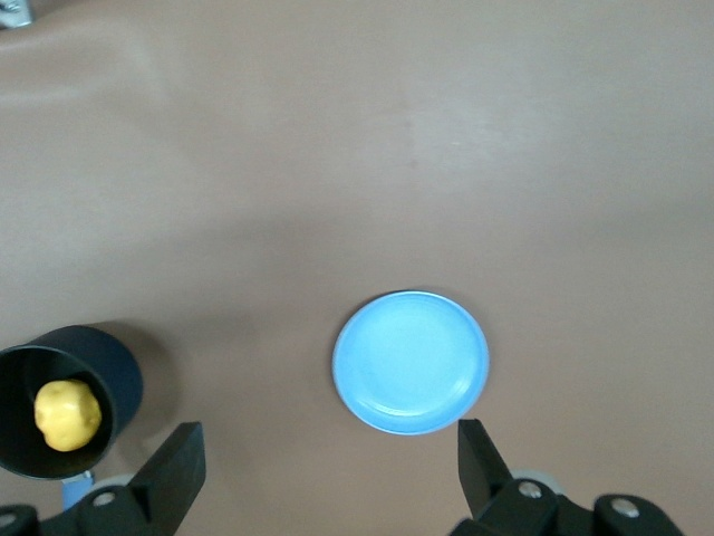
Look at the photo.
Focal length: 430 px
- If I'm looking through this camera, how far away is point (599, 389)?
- 59.5 cm.
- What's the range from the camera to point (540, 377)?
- 59.1 cm.
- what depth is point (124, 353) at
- 55.6 cm.
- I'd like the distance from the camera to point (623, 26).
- 50.0 cm.
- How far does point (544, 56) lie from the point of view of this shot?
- 50.6 cm.
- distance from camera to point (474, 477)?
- 12.5 cm.
